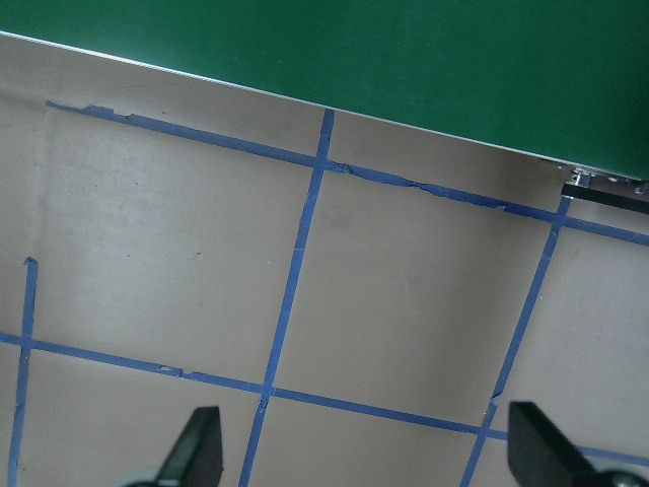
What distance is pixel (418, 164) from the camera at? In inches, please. 17
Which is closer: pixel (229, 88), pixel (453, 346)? pixel (229, 88)
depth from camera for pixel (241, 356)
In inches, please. 19
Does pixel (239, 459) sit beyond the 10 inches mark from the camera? Yep.
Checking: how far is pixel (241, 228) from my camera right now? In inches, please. 18
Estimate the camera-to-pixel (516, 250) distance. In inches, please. 18
